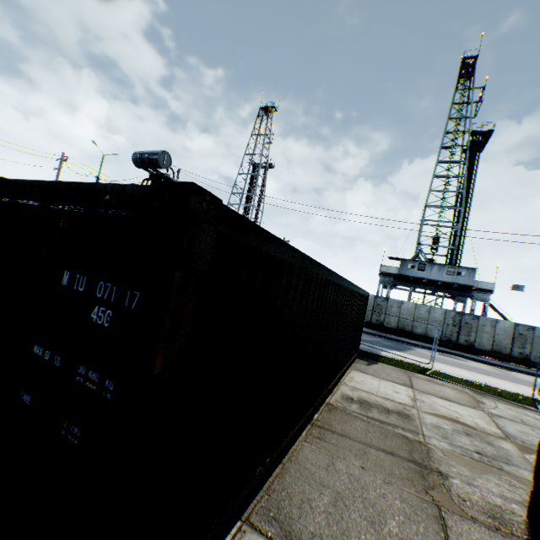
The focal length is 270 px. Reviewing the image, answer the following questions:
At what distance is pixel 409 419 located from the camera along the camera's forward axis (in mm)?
6512

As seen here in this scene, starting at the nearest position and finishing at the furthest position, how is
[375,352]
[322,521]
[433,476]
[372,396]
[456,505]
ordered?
[322,521] < [456,505] < [433,476] < [372,396] < [375,352]

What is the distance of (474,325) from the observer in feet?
77.4

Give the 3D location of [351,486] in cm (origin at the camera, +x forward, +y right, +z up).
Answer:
(377, 114, -302)

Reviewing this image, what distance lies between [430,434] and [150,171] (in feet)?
47.3

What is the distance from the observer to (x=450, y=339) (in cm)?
2420

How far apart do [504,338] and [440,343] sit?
4764mm

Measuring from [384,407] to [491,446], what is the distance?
7.27 ft

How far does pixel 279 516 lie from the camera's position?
9.96ft

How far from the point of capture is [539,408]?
31.9ft

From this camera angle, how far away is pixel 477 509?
385 cm

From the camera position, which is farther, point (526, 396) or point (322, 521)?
point (526, 396)

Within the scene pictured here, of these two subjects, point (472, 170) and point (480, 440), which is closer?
point (480, 440)

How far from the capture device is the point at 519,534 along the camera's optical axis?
3.53 metres

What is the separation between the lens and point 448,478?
14.5 feet

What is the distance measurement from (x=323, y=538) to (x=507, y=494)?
363 centimetres

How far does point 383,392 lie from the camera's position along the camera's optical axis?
8125 mm

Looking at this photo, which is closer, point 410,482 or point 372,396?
point 410,482

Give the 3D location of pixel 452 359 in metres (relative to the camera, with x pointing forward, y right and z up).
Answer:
(19.62, 13.28, -6.47)

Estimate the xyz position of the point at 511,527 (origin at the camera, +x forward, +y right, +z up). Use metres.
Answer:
(3.62, 3.24, -3.46)

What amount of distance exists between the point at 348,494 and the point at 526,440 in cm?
635

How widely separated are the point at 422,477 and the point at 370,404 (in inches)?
104

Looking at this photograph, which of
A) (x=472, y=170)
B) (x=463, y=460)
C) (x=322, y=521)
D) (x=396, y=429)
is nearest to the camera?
(x=322, y=521)
